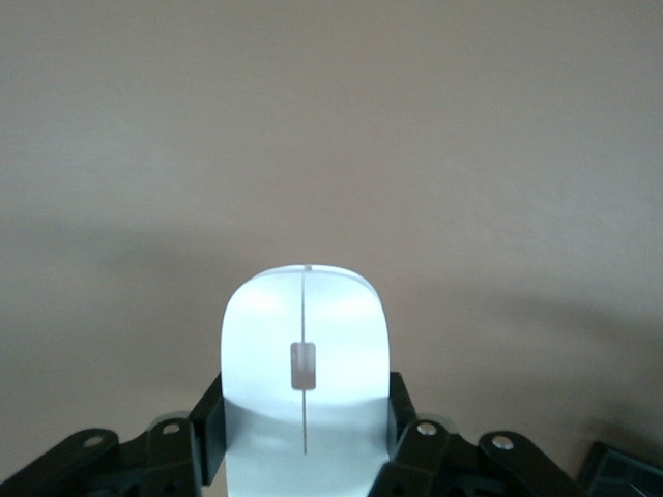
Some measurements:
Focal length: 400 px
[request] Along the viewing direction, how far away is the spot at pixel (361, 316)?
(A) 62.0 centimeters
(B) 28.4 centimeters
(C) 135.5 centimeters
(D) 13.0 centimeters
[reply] D
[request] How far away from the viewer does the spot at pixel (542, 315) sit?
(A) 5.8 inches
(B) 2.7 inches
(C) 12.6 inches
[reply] C
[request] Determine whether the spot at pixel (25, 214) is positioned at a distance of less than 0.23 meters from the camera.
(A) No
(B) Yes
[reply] A
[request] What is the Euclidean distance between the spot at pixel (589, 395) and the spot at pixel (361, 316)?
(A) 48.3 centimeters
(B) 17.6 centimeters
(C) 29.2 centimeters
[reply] C
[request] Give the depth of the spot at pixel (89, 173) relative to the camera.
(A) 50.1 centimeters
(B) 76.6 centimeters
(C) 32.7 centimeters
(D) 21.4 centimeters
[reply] C
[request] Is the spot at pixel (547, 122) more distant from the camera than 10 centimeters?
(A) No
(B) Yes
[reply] B
